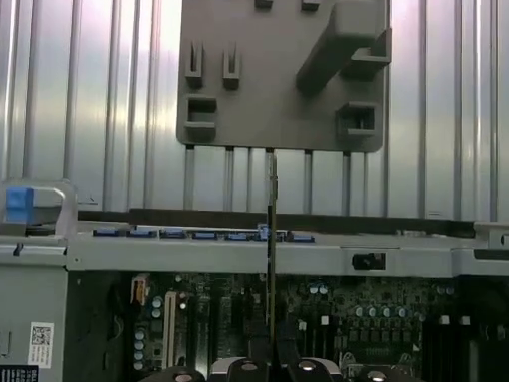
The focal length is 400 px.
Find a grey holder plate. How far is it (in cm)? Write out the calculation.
Position in the image: (257, 16)
Opposite edges: (181, 40), (390, 47)
Size in pixels = √((390 − 181)² + (47 − 40)²) = 209 px
True size ≈ 20.2 cm
Distance = focal length × true size / size in pixels = 400 × 20.2 / 209 = 38.7 cm
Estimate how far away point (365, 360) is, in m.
0.376
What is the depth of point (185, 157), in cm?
39.5
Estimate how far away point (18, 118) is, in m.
0.388
